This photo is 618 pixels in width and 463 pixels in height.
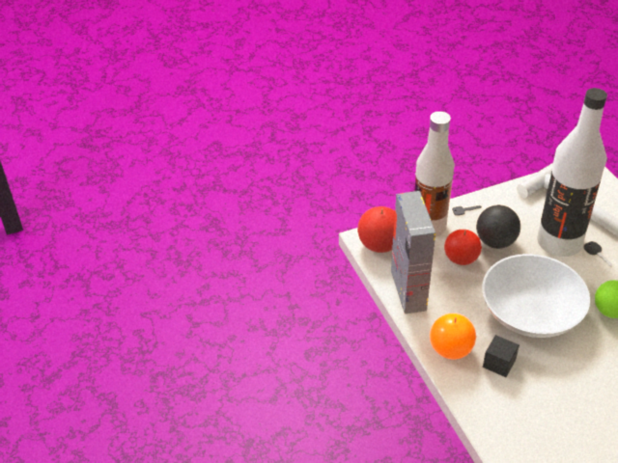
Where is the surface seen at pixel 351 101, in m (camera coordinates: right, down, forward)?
(0.133, -0.402, 2.822)

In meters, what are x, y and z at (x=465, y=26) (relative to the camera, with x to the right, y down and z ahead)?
(0.536, -0.700, 3.115)

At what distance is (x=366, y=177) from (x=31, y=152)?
0.983 m

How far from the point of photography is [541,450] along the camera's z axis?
1246 mm

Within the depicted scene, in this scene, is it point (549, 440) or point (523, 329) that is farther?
point (523, 329)

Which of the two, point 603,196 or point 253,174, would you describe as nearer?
point 603,196

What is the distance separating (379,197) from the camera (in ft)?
8.236

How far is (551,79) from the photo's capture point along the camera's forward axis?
2.888 metres

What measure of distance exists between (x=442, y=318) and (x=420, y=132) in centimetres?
143.8

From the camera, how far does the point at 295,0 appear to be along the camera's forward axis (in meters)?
3.254

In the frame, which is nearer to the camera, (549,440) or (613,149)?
(549,440)

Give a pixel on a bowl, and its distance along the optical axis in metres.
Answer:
(535,295), 1.440 metres

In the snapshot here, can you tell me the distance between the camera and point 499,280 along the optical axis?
1441 mm

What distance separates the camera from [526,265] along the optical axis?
1452 millimetres

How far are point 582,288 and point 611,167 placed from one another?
128.8 centimetres

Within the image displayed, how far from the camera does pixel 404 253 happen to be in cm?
136.5

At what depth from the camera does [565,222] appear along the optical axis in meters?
1.452

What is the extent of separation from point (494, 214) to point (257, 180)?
1.183m

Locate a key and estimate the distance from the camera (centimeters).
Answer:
(596, 250), 151.0 centimeters
